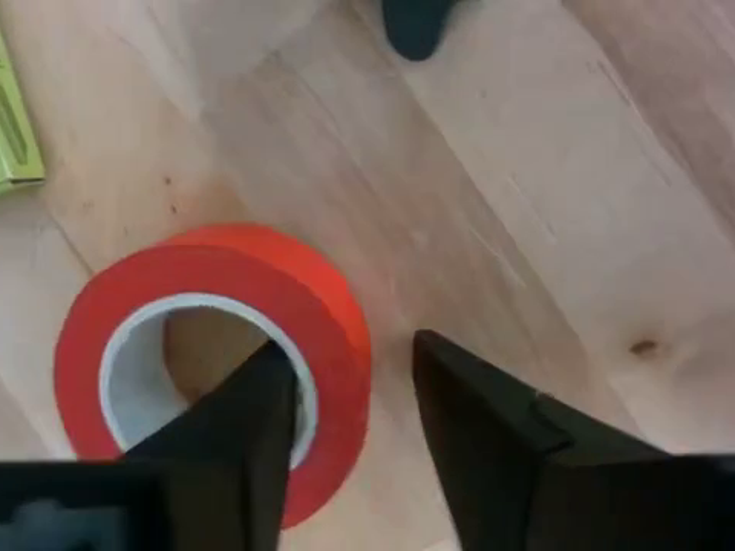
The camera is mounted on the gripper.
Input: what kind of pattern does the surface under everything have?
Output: it has diagonal wood grain with a few dark knots.
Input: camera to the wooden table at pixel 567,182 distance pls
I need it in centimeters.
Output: 10.0 cm
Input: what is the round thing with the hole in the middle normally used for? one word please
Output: sticking
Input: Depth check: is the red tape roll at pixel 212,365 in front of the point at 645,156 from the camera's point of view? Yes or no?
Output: no
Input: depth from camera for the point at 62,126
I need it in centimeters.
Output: 11.2 cm
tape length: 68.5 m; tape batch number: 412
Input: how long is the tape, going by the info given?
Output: 68.5 m
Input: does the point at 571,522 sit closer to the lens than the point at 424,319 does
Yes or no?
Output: yes
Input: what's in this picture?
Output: a roll of red tape lies on a wooden surface near dark gripper fingers, with bits of a green object and a dark object at the edges.
